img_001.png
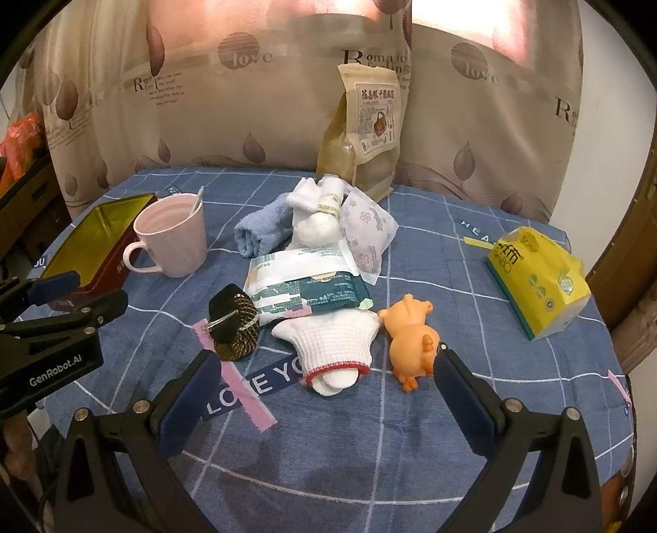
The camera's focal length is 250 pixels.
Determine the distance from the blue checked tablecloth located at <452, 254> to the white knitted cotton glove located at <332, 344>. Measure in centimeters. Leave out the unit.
25.4
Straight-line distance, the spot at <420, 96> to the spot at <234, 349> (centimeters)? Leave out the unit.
50.2
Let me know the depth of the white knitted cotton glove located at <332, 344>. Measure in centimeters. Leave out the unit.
20.6
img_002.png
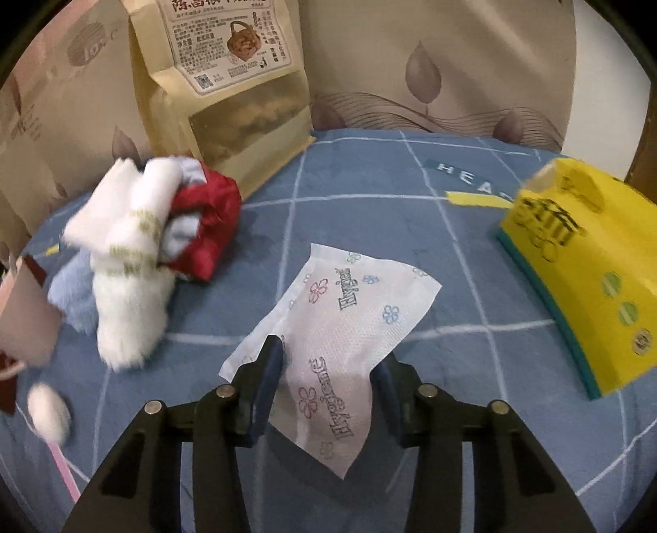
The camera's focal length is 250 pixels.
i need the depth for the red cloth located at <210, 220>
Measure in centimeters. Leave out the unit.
13.5
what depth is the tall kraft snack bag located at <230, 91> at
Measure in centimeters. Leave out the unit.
15.1
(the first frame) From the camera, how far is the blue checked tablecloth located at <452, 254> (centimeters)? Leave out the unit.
35.2
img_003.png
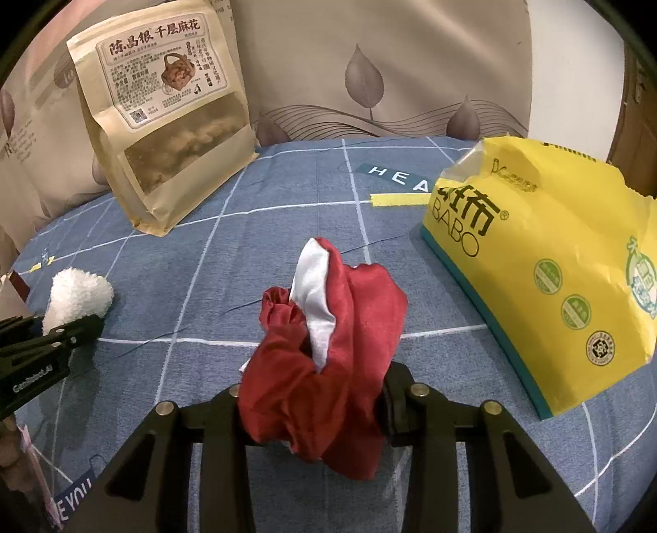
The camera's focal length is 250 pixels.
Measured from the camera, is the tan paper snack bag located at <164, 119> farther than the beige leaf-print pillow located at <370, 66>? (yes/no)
no
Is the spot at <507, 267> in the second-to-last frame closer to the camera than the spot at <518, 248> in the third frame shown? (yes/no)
no
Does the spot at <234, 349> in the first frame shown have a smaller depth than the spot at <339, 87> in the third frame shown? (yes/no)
yes
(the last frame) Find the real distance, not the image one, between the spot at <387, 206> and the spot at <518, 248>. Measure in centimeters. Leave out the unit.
12.3
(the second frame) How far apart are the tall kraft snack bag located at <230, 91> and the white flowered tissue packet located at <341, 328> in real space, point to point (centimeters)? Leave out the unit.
19.6
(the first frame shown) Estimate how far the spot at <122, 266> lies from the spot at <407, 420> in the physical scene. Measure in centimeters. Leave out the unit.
39.2
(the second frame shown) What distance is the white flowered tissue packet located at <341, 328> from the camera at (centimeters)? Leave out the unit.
10.8
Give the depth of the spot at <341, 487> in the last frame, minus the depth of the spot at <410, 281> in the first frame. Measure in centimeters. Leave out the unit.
-22.6
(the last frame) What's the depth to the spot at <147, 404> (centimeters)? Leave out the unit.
10.4
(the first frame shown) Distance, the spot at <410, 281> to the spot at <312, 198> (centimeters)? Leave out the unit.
15.7
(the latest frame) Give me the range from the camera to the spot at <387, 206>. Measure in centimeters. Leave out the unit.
19.9
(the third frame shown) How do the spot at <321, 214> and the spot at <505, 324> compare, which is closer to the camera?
spot at <505, 324>
